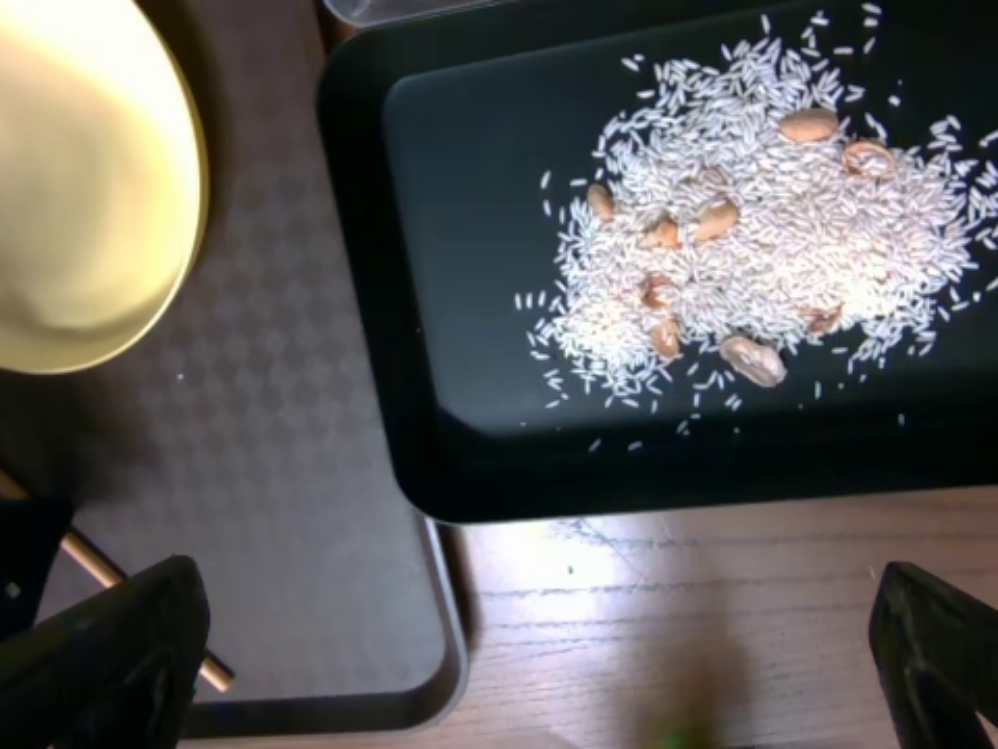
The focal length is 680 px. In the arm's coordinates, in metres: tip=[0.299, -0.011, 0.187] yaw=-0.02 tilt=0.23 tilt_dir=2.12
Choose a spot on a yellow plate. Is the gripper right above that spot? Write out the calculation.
Yellow plate: at (40, 184)
Spot straight below the gripper: (591, 344)
Offset right in the picture ≈ -0.246 m
Offset up in the picture ≈ 0.066 m
Picture right, in the arm's axes = (cos(yaw), sin(yaw)) = (cos(-0.02), sin(-0.02)) = (1.000, -0.020)
Picture up, in the arm's axes = (-sin(yaw), cos(yaw)) = (0.020, 1.000)
Move = offset right * picture right + offset up * picture up = -0.246 * (1.000, -0.020) + 0.066 * (0.020, 1.000) = (-0.245, 0.071) m
Target = tip + move = (0.299, -0.011) + (-0.245, 0.071) = (0.054, 0.060) m
Distance to move = sqrt((-0.245)^2 + 0.071^2) = 0.255 m
Lined up (within 0.02 m)? 0.255 >= 0.02, so no
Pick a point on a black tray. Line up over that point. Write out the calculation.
Black tray: at (475, 94)
Spot straight below the gripper: (591, 344)
Offset right in the picture ≈ -0.048 m
Offset up in the picture ≈ 0.099 m
Picture right, in the arm's axes = (cos(yaw), sin(yaw)) = (cos(-0.02), sin(-0.02)) = (1.000, -0.020)
Picture up, in the arm's axes = (-sin(yaw), cos(yaw)) = (0.020, 1.000)
Move = offset right * picture right + offset up * picture up = -0.048 * (1.000, -0.020) + 0.099 * (0.020, 1.000) = (-0.046, 0.100) m
Target = tip + move = (0.299, -0.011) + (-0.046, 0.100) = (0.253, 0.089) m
Distance to move = sqrt((-0.046)^2 + 0.100^2) = 0.110 m
Already lined up (within 0.02 m)? 0.110 >= 0.02, so no
